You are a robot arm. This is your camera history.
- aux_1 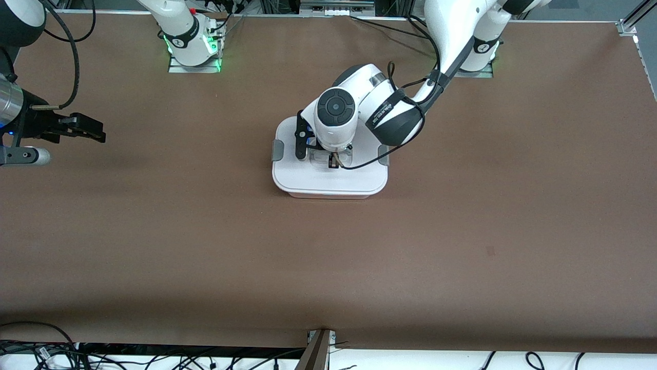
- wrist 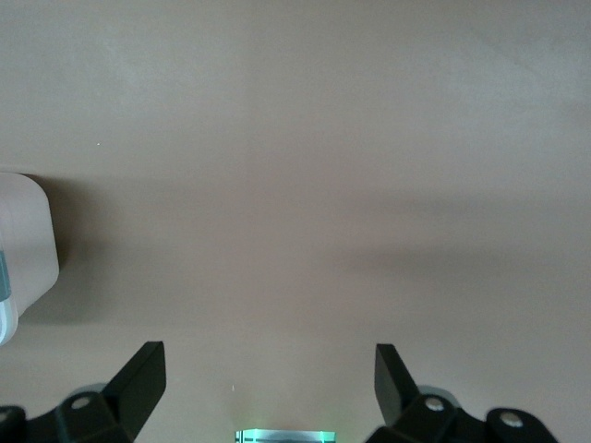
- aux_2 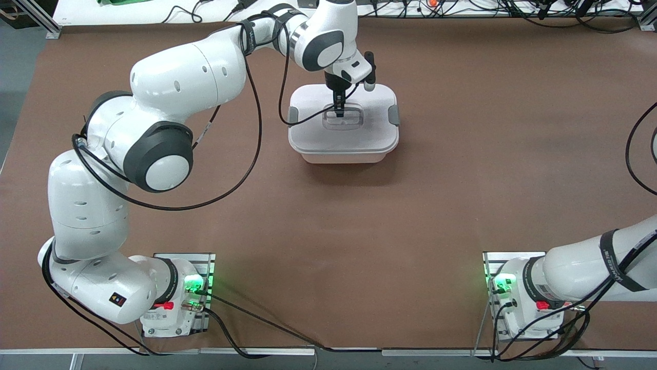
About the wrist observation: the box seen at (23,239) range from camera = 475 mm
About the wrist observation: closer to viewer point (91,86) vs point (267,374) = point (91,86)
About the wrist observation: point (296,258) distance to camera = 585 mm
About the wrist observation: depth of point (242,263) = 586 mm
